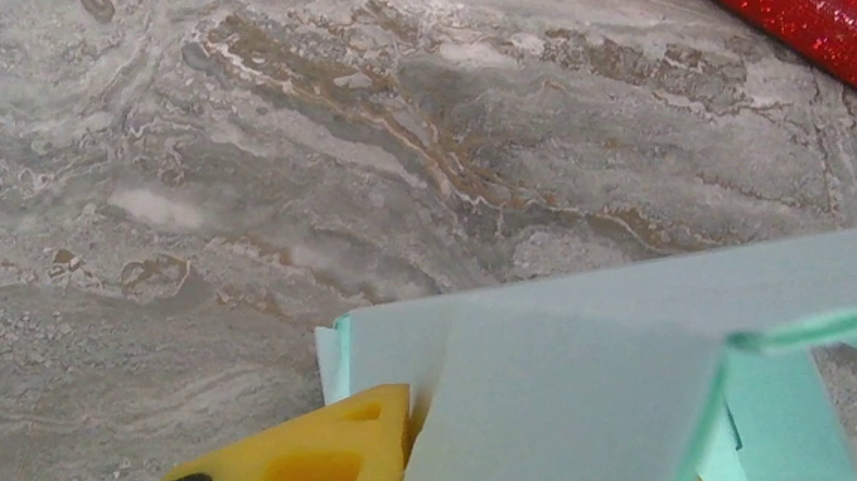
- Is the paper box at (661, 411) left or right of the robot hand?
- Right.
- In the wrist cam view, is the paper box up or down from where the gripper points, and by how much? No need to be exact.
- 35 mm up.
